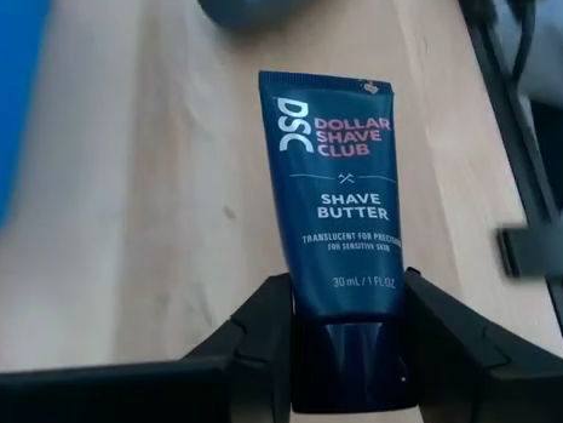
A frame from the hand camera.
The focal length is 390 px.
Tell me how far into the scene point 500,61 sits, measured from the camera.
~22.5cm.
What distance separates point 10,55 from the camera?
~16.2cm.
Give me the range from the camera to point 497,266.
~17.8cm.
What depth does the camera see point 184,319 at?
~15.0cm.
